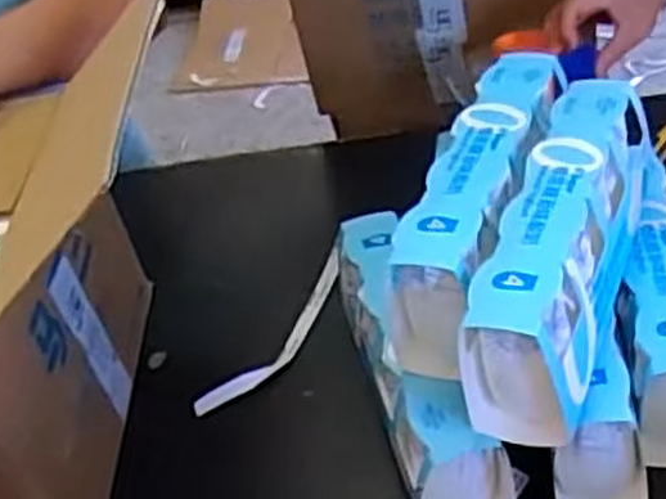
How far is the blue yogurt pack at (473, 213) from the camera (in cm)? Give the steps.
Endpoints: (522, 52), (404, 370)
True size ≈ 24.6 cm
Size in the image = sqrt((522 - 404)^2 + (370 - 52)^2) = 339 px
Focal length ≈ 960 px
Distance from the camera = focal length * true size / size in the image = 960 * 24.6 / 339 = 69.7 cm
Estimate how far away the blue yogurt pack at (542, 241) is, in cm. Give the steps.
Endpoints: (603, 78), (504, 442)
True size ≈ 25.6 cm
Size in the image = sqrt((603 - 504)^2 + (442 - 78)^2) = 377 px
Distance from the camera = focal length * true size / size in the image = 960 * 25.6 / 377 = 65.2 cm
